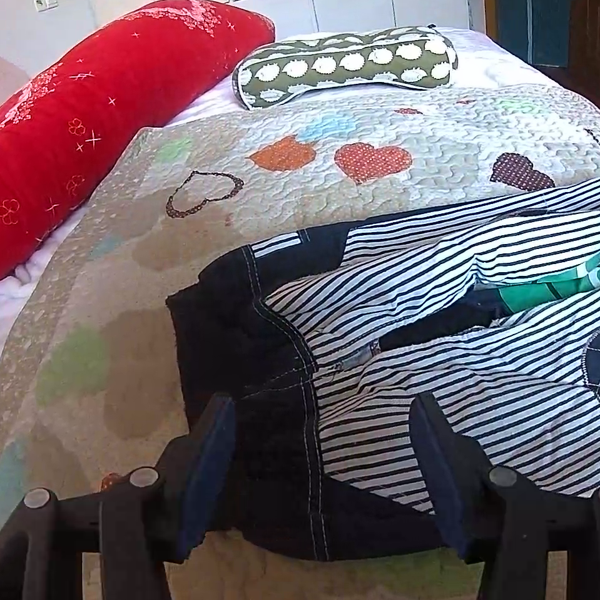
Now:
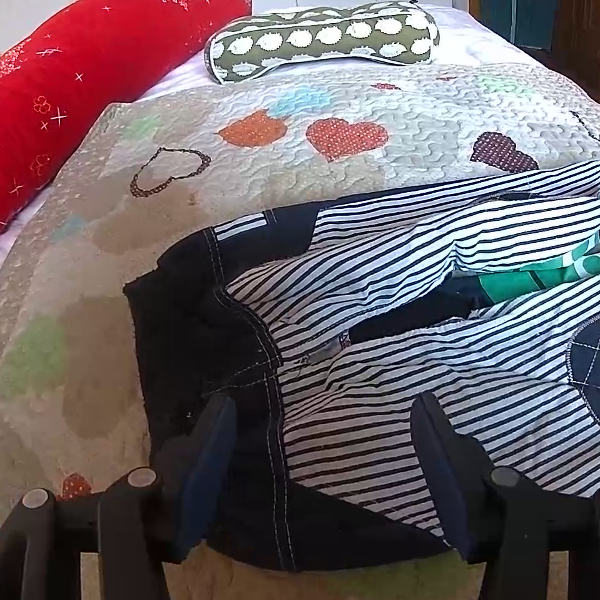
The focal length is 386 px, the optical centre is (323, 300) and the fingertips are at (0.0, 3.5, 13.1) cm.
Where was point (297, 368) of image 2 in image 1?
[331, 374]
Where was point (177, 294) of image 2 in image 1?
[217, 307]
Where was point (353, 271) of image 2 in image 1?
[382, 285]
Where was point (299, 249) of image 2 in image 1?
[331, 265]
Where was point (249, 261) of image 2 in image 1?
[285, 277]
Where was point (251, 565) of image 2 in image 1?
[286, 556]
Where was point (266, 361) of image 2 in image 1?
[302, 367]
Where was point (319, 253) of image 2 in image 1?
[350, 268]
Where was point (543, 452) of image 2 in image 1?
[560, 449]
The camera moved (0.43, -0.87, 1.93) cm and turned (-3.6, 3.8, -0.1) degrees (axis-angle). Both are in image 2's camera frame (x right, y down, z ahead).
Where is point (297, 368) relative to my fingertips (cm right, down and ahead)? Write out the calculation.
Match in image 1: (331, 374)
Lens distortion: small
With the camera's turn undone = (331, 374) rotated by (3.6, -3.8, 0.1) degrees = (305, 349)
Parallax in y = 349 - 368 = -19 px
Pixels from centre = 349 - 300 = 49 px
Depth = (focal length * move down - pixels from centre * move ahead) / parallax = (386 * (-0.87) - 49 * 1.93) / (-19) = (-335.82 - 94.57) / (-19) = -430.39 / (-19) = 22.7 cm
Right of the camera = (x - centre x) * depth / focal length = (297 - 323) * 22.7 / 386 = -1.5 cm
Down from the camera = (y - centre y) * depth / focal length = (368 - 300) * 22.7 / 386 = 4.0 cm
Offset = (right, down, depth) - fingertips = (-1.5, 4.0, 22.7) - (0.0, 3.5, 13.1) = (-1.5, 0.5, 9.6) cm
Between the fingers? no
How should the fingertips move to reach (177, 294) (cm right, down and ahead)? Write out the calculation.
Match in image 1: (217, 307)
Lens distortion: too large to triangulate
Estimated depth ~ 24.8 cm
Right of the camera ~ -9.9 cm
Down from the camera ~ -0.4 cm
Offset = (right, down, depth) - fingertips = (-9.9, -0.4, 24.8) - (0.0, 3.5, 13.1) = (-9.9, -3.9, 11.7) cm
Between the fingers? no
